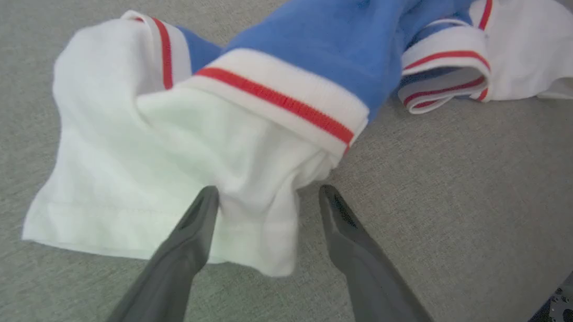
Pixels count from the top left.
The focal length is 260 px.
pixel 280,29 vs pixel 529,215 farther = pixel 529,215
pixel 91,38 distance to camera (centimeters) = 12
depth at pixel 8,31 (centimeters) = 16
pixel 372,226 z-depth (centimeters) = 14
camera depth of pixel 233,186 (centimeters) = 10
